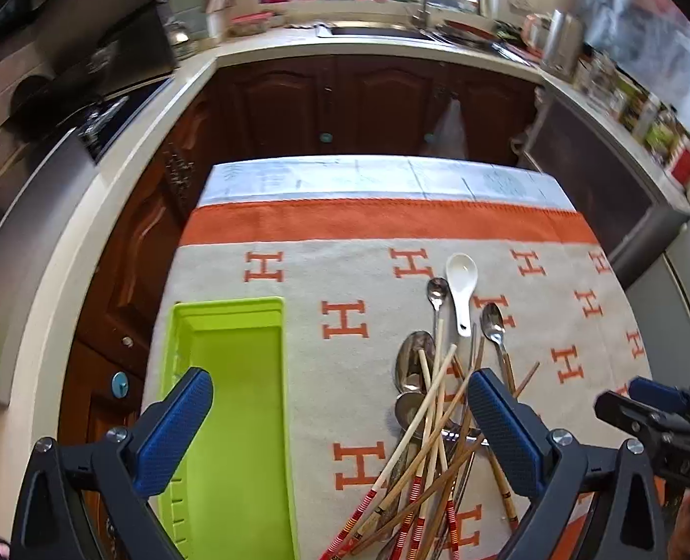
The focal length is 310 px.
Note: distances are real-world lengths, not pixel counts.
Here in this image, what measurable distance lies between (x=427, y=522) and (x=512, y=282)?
0.295 meters

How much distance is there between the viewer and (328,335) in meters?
0.307

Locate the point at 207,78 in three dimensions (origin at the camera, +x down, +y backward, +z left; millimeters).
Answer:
(-534, -611, 355)

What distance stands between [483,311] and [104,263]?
1.573 feet

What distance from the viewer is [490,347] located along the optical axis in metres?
0.302

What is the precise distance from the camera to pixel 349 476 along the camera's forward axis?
9.03 inches

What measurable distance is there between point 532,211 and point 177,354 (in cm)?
53.7

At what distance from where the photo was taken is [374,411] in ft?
0.868

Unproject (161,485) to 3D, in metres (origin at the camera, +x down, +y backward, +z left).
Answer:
(0.060, -0.062, 0.053)

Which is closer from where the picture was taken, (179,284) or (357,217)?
(179,284)

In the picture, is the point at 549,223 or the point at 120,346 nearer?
the point at 120,346

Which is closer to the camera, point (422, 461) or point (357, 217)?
point (422, 461)

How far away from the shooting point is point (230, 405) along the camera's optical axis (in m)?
0.260

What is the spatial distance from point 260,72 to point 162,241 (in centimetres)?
59.3

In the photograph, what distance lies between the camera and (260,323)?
0.988 feet

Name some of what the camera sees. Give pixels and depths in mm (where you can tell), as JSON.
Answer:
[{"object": "white ceramic spoon", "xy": [461, 286], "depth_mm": 335}, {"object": "orange-and-cream cloth", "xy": [363, 272], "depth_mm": 351}, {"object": "sink", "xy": [373, 32]}, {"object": "empty lime-green tray", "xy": [235, 425], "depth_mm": 250}]

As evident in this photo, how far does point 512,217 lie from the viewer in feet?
1.364

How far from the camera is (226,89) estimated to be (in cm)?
74.4
